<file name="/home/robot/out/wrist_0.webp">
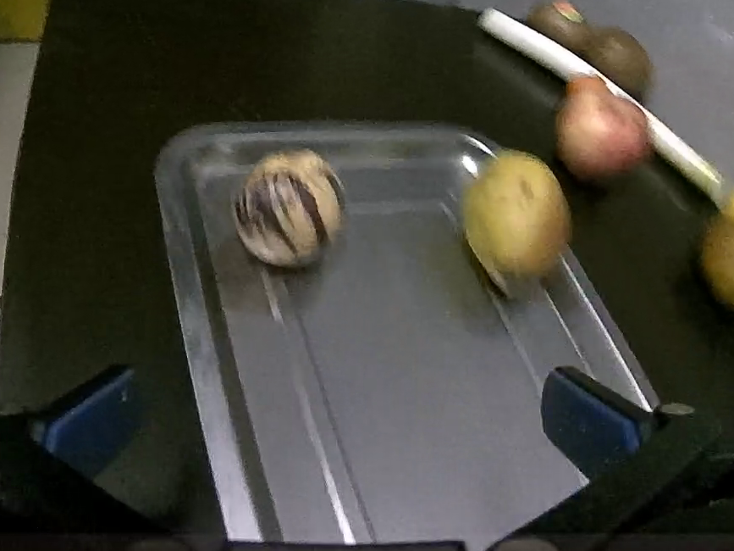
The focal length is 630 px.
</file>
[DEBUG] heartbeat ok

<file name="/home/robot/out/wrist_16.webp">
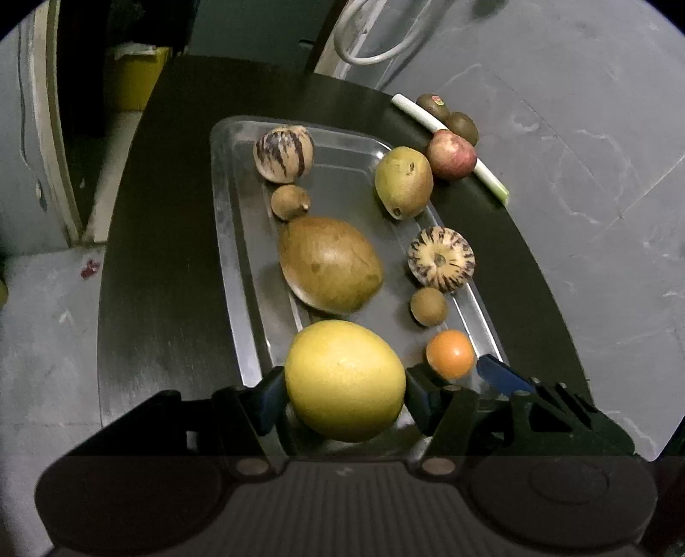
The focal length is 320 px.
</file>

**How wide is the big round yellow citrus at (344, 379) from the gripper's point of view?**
5.1 centimeters

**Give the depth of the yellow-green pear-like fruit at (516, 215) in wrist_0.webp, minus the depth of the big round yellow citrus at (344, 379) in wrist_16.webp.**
17.3 centimeters

